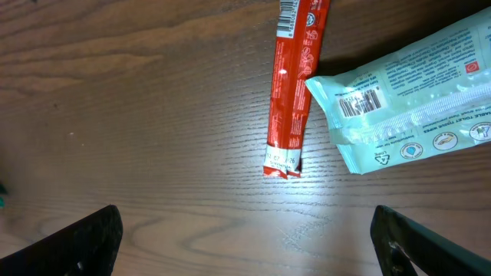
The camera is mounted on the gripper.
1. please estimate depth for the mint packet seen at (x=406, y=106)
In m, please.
0.149 m.
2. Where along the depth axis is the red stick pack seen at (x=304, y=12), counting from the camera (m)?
0.154 m.
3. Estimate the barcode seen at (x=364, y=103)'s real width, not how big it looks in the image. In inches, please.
0.6 in.
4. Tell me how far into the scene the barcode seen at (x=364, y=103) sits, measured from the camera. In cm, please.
15.5 cm.
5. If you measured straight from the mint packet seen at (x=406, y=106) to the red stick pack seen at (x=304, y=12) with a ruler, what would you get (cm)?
8.5 cm.
